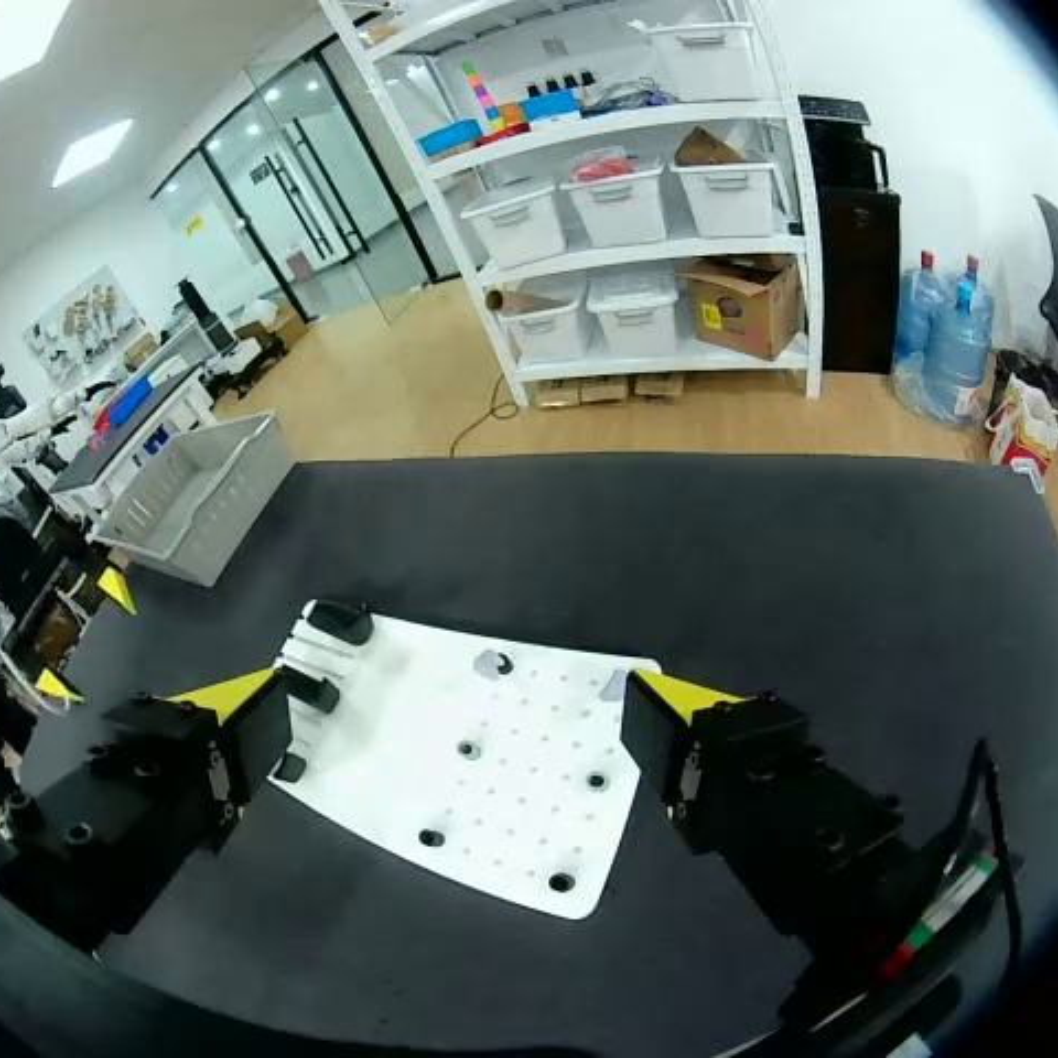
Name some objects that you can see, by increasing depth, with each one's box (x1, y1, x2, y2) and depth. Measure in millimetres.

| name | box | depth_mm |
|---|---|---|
| white perforated board | [276, 615, 659, 919] | 242 |
| gray plastic crate | [93, 412, 295, 586] | 667 |
| white storage bin | [672, 161, 774, 238] | 899 |
| white storage bin | [560, 156, 668, 247] | 1062 |
| white metal shelf | [478, 203, 807, 287] | 1077 |
| cardboard box | [681, 256, 802, 359] | 1122 |
| white storage bin | [461, 179, 566, 267] | 1217 |
| white storage bin | [586, 271, 677, 359] | 1339 |
| white metal shelf | [518, 333, 809, 384] | 1388 |
| white storage bin | [500, 276, 591, 364] | 1546 |
| cardboard box | [633, 373, 685, 399] | 1551 |
| cardboard box | [580, 375, 628, 403] | 1669 |
| cardboard box | [533, 379, 580, 408] | 1739 |

